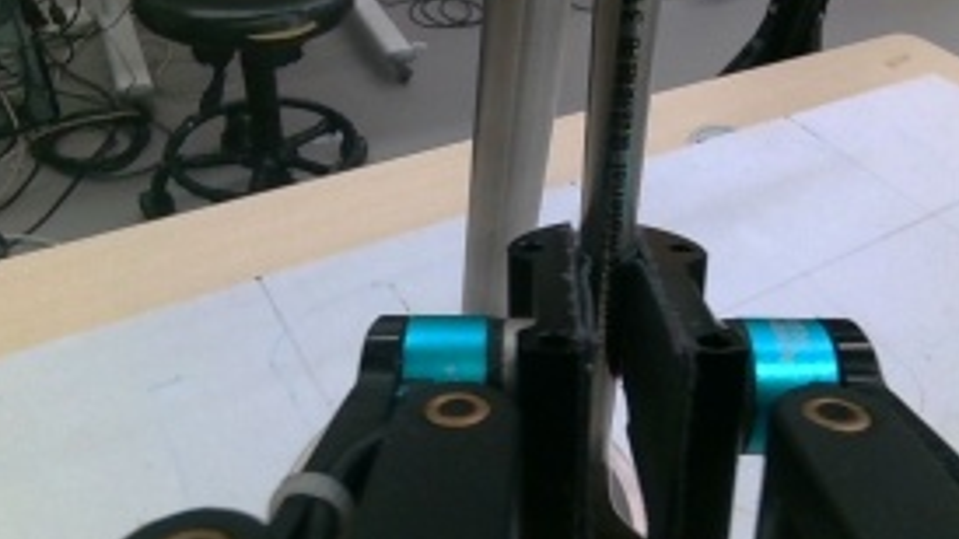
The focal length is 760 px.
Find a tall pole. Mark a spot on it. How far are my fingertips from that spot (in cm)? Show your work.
Where the fingertips would meet: at (590, 306), depth: about 11.4 cm
Tall pole: at (526, 47), depth: about 15.4 cm
Ahead = object depth - fingertip depth = 15.4 - 11.4 = 4.0 cm
Right of the fingertips: about -0.9 cm
Down from the fingertips: about -5.0 cm
Distance = sqrt(ahead^2 + right^2 + down^2) = sqrt(4.0^2 + (-0.9)^2 + (-5.0)^2) = 6.5 cm
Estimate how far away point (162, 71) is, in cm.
169.7
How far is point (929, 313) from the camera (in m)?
0.427
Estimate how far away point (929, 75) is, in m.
0.687
